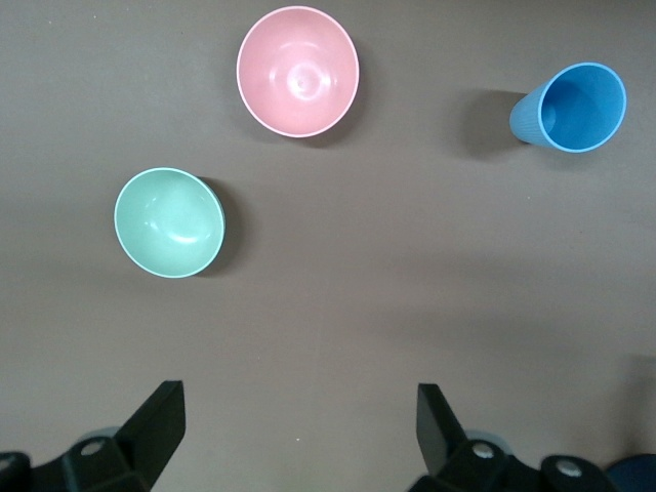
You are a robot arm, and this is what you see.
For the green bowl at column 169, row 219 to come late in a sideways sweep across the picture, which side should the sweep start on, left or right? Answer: Right
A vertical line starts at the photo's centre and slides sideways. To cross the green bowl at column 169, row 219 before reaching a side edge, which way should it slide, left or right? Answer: Left
